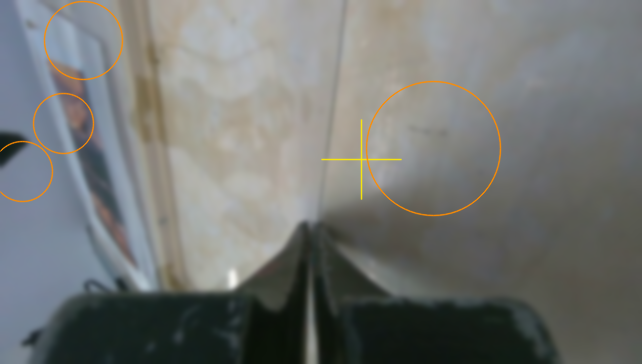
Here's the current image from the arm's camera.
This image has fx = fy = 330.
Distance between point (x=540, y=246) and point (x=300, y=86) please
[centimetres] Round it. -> Around 10 centimeters.
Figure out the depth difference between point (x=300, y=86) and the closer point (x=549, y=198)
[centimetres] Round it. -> Around 5 centimeters.
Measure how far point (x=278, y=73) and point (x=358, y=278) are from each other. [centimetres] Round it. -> Around 9 centimeters.
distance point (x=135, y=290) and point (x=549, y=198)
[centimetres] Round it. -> Around 65 centimeters.
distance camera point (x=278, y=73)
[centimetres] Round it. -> Around 14 centimeters.
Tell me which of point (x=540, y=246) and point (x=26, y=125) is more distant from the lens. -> Point (x=26, y=125).
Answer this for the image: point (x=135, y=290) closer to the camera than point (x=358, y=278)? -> Nope.
